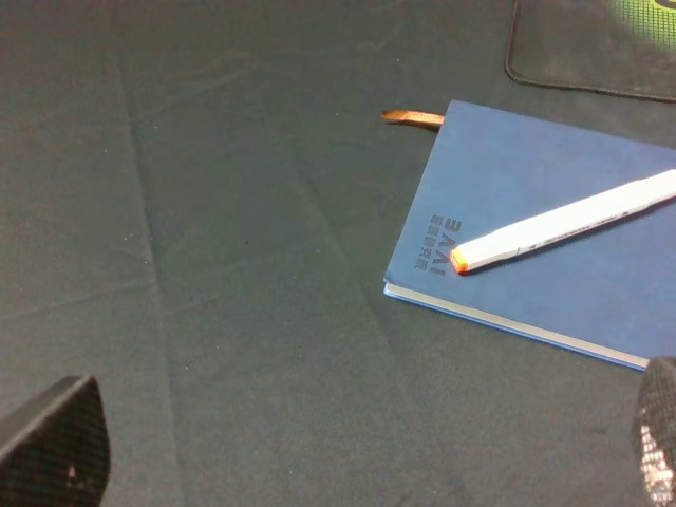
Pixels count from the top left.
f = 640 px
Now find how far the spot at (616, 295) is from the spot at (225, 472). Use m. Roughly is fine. Roughly 0.24 metres.
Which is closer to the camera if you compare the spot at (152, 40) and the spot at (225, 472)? It's the spot at (225, 472).
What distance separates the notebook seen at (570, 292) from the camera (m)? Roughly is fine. 0.37 metres or so.
